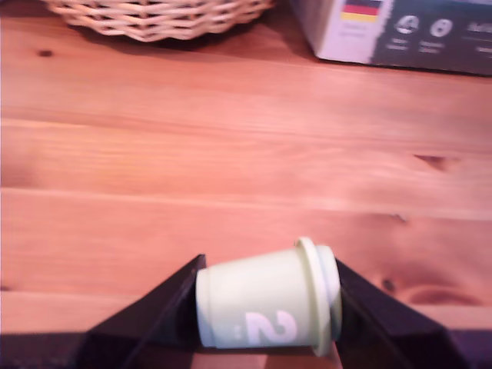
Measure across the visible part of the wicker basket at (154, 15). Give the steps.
Real span ≈ 13.4 cm
Edge pixels: (64, 21), (251, 21)
Span in pixels = 251 − 64 = 187 px
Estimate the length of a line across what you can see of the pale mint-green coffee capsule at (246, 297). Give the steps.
Real span ≈ 4.3 cm
Edge pixels: (195, 297), (340, 297)
Span in pixels = 340 − 195 = 145 px
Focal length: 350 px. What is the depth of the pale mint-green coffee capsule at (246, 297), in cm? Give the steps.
Depth = focal length × real span ÷ span in pixels = 350 × 4.3 ÷ 145 = 10.4 cm
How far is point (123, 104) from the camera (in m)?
0.205
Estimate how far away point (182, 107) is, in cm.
21.1
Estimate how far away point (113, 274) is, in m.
0.134
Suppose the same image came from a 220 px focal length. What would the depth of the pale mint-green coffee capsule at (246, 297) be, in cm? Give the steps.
Depth = focal length × real span ÷ span in pixels = 220 × 4.3 ÷ 145 = 6.5 cm
